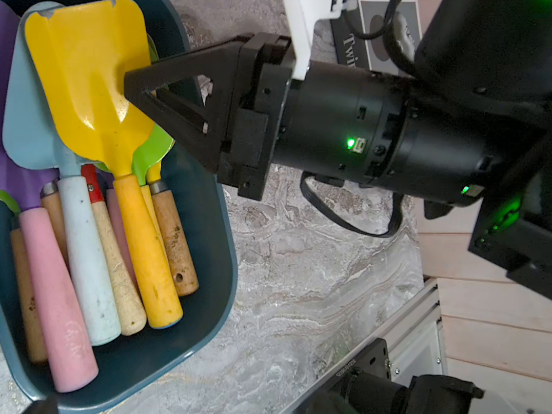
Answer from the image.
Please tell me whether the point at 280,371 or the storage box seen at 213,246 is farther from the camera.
The point at 280,371.

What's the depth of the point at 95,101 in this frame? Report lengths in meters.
0.186 m.

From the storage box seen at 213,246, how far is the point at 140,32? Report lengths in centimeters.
15.0 cm.

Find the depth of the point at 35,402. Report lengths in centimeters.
7.5 cm.

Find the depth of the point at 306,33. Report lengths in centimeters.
16.8 cm.

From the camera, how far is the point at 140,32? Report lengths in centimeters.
19.7 cm.

